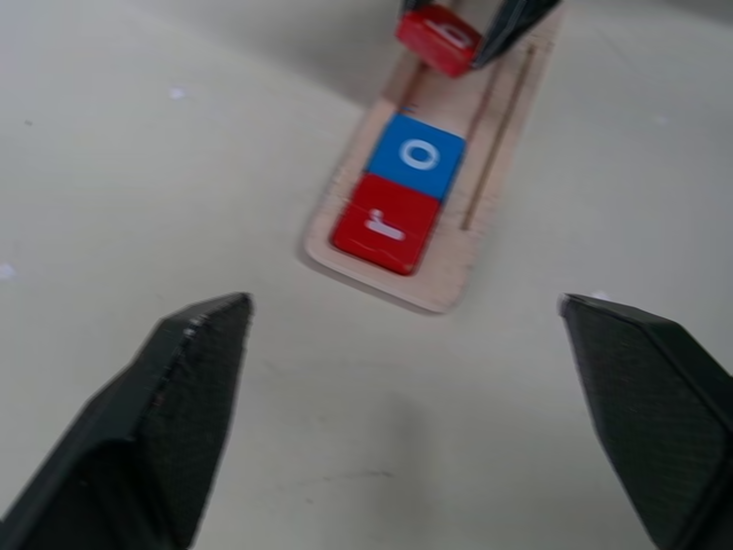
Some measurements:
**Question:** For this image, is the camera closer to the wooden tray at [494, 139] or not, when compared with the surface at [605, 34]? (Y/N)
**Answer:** Y

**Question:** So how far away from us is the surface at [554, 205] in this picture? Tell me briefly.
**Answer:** Depth: 180 mm.

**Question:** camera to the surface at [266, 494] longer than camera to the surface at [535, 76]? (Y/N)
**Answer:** N

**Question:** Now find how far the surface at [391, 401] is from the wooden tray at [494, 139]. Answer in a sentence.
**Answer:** It's about 114 mm.

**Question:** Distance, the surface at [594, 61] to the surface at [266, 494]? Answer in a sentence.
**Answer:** The distance is about 230 mm.

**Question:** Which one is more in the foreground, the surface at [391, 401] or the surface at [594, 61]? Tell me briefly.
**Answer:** Looks like the surface at [391, 401].

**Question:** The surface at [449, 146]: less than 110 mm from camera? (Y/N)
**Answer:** N

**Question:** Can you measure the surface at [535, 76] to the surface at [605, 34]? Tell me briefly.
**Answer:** ~53 mm

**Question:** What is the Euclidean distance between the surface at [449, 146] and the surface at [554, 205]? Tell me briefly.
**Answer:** Close to 49 mm.

